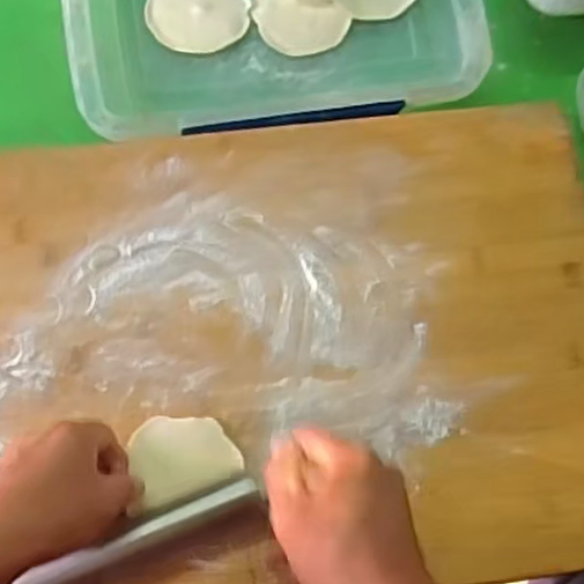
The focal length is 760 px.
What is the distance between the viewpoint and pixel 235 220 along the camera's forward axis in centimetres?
62.1

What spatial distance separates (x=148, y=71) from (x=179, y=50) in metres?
0.035

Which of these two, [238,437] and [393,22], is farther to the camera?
[393,22]

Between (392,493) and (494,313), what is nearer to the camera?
(392,493)

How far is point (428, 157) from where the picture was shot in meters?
0.646

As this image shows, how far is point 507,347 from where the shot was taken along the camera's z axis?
0.594 metres

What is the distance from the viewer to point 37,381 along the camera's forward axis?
565mm

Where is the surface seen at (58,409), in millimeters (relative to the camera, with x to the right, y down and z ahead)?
(-172, 87, 556)

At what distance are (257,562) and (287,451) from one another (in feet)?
0.365

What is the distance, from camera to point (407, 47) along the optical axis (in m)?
0.709

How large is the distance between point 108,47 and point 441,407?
0.420 meters

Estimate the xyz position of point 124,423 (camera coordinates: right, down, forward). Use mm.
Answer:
(-123, 97, 552)

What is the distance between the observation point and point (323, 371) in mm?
579

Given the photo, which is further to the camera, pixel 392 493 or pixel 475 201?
pixel 475 201

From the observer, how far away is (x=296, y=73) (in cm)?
70.0

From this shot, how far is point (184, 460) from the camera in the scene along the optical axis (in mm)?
535

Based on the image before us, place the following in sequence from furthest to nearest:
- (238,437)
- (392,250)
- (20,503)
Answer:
(392,250)
(238,437)
(20,503)

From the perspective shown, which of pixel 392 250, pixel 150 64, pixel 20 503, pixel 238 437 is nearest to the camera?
pixel 20 503

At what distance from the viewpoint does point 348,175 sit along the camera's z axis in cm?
63.6

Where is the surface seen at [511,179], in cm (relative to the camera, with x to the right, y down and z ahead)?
(17.9, -8.9, 64.0)

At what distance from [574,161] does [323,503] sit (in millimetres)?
391

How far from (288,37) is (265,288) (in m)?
0.246

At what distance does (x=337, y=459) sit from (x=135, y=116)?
37.2 centimetres
